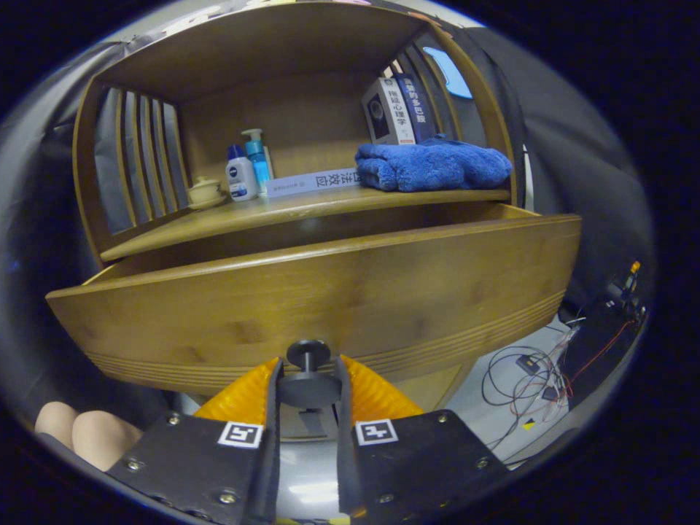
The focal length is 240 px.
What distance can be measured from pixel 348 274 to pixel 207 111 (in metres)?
0.633

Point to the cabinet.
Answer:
(452, 372)

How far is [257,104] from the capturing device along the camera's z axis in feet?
1.405

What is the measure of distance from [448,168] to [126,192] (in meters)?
0.457

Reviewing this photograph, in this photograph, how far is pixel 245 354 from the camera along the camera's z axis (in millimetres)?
141

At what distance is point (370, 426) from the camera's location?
0.063m

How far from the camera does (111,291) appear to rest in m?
0.107

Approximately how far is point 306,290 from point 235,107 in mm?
598

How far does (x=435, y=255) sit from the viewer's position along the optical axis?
0.445ft

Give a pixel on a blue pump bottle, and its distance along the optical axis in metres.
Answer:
(257, 157), 0.422 metres

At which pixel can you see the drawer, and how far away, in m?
[313, 292], 0.132 m

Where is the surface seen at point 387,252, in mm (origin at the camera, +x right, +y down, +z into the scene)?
(21, -6, 130)

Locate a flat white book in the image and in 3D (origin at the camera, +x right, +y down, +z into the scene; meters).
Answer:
[313,182], at (-0.058, -0.156, 0.382)

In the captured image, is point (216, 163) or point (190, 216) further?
point (216, 163)

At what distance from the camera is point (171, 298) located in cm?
11.8

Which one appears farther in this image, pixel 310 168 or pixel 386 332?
pixel 310 168

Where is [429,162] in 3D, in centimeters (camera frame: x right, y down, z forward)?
(8.4, -11.6, 21.4)

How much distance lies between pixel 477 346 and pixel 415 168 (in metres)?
0.196

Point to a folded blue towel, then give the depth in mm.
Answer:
[434,166], 215 mm

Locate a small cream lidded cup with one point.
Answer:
(204,192)

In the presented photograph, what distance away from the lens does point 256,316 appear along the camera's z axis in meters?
0.132

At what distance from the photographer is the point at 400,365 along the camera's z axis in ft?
0.536

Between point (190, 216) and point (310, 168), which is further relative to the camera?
point (310, 168)
